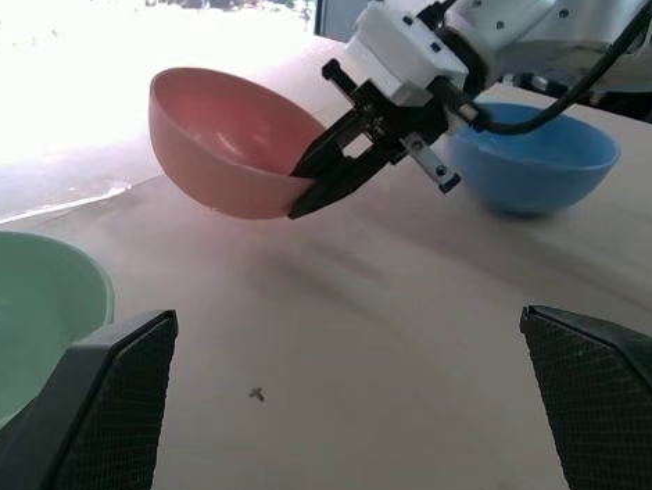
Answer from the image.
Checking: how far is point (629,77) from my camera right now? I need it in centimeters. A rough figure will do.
31 cm
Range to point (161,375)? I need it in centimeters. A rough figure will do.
9 cm
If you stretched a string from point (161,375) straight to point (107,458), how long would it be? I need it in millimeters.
25 mm
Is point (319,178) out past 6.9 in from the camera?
yep
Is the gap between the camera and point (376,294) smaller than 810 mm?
yep
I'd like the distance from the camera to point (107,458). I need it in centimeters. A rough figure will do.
7 cm
